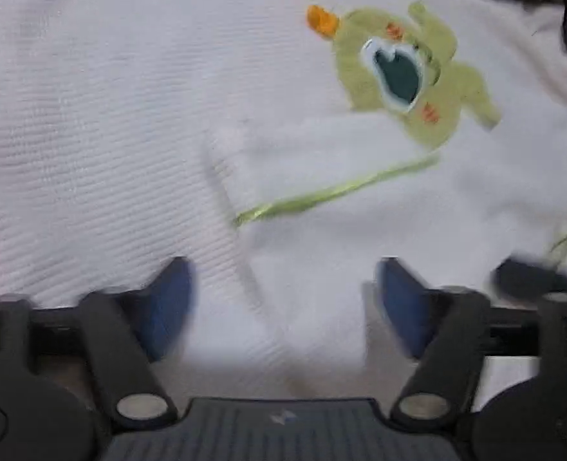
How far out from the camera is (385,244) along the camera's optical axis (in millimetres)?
203

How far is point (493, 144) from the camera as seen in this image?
0.981 feet

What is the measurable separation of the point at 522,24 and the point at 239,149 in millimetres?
437

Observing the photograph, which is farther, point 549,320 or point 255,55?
point 255,55

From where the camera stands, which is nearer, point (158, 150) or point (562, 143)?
point (158, 150)

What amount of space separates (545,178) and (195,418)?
0.38m

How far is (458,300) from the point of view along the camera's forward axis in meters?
0.10

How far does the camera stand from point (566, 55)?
1.545ft

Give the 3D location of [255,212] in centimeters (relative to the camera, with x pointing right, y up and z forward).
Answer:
(-1.0, 0.6, 16.9)

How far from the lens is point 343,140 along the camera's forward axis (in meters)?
0.21

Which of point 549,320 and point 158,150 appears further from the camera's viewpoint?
point 158,150

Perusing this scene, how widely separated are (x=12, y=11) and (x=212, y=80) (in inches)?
3.19

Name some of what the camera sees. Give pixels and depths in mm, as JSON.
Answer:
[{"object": "cream knit garment", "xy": [94, 93], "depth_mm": 145}]

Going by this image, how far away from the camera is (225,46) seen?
0.623ft

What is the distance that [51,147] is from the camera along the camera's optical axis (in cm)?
12.9

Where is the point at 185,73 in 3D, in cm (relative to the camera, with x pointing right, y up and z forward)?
(-3.7, 5.8, 17.2)

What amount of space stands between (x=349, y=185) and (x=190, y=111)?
0.251 ft

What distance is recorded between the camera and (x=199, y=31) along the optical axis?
0.18 metres
